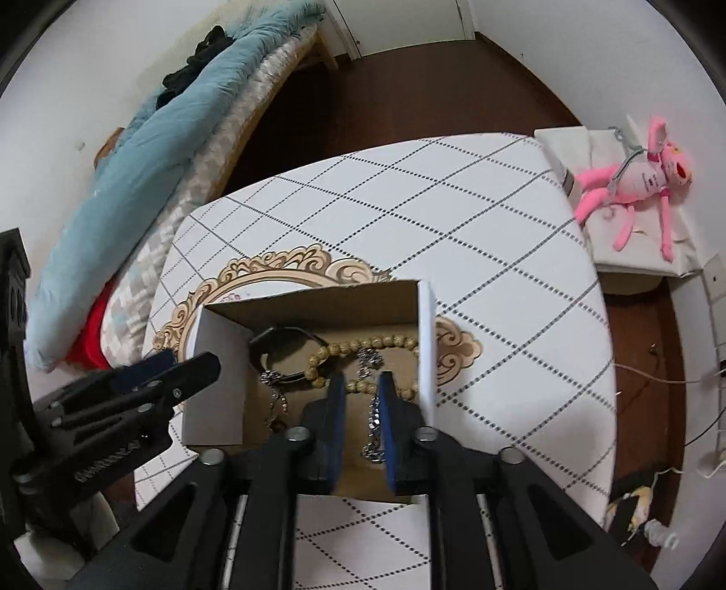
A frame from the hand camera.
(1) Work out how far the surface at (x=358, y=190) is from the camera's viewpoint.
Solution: 284 mm
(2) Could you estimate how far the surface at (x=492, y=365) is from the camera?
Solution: 184 mm
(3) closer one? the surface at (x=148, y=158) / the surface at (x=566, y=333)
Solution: the surface at (x=566, y=333)
